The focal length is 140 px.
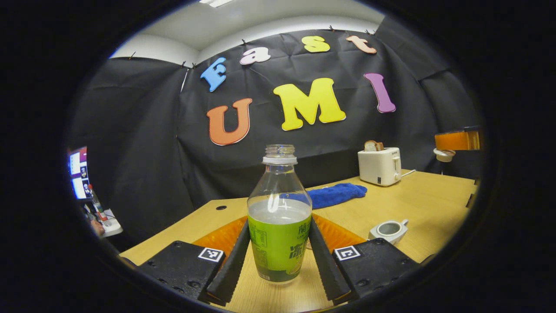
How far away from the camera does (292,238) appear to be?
0.09 metres

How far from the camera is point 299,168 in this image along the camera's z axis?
620mm

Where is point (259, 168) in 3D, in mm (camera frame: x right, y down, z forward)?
(-85, 54, 639)

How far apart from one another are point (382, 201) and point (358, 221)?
0.14m

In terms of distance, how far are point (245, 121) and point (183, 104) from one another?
1.703ft

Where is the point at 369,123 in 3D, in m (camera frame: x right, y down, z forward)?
(0.474, -0.203, 0.574)

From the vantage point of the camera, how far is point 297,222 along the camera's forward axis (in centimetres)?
9.4

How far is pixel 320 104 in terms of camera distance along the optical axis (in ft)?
1.97

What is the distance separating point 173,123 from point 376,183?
1137mm

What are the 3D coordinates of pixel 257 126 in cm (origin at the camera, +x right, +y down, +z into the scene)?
(-9.9, -17.5, 63.9)

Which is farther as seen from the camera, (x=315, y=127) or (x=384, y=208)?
(x=315, y=127)

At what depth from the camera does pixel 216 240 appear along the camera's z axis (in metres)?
0.08

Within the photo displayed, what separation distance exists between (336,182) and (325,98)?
18.85 inches

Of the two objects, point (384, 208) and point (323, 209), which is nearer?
point (384, 208)

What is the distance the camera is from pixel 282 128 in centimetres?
62.3

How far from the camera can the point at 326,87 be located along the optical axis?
59.7 centimetres

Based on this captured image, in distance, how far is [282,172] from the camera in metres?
0.10

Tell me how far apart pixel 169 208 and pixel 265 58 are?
113.4 centimetres

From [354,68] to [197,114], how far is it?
101.7 centimetres

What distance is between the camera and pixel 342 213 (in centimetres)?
32.3

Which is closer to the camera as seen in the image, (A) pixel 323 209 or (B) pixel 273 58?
(A) pixel 323 209

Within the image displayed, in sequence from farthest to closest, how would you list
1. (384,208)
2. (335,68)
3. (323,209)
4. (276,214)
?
(335,68) > (323,209) > (384,208) > (276,214)

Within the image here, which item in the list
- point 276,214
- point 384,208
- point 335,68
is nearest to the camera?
point 276,214
